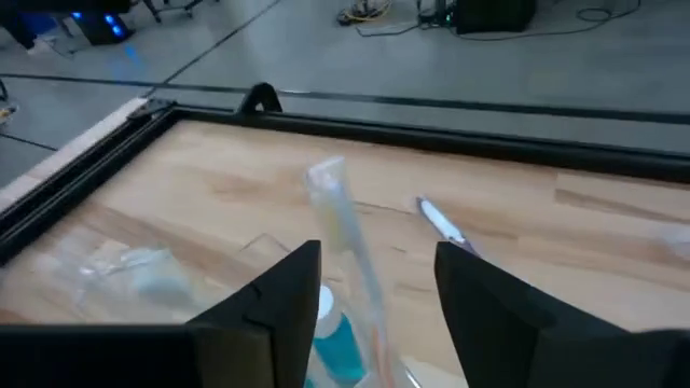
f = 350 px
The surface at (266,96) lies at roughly 535 mm from the camera.
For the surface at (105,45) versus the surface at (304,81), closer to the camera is the surface at (304,81).
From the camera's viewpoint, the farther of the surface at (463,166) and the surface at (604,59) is the surface at (604,59).
